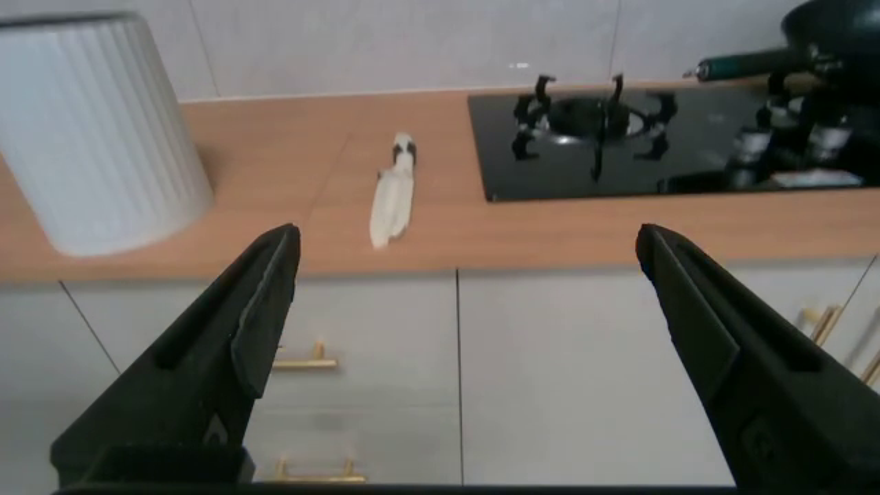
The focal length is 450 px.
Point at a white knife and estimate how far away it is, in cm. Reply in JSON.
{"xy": [392, 201], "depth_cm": 43.4}
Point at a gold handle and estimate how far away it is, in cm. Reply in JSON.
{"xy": [319, 363], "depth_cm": 52.3}
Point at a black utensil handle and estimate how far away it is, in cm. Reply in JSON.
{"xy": [772, 61], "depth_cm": 61.8}
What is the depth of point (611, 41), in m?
0.853
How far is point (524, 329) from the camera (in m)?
0.509
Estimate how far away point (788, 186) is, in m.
0.480
